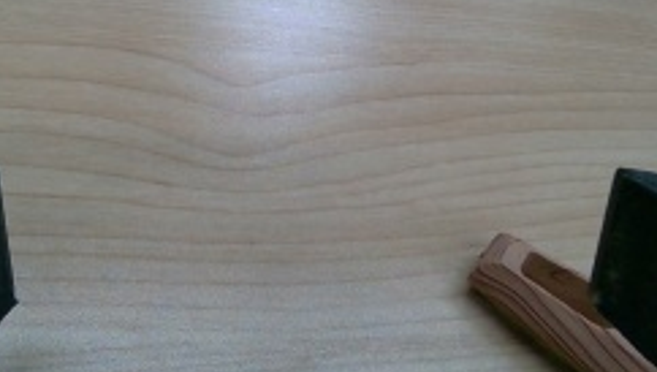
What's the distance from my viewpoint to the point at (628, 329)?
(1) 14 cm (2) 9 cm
(2)
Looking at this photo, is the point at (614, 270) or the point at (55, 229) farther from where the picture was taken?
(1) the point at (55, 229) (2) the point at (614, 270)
(1)
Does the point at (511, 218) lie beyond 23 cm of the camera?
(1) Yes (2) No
(2)
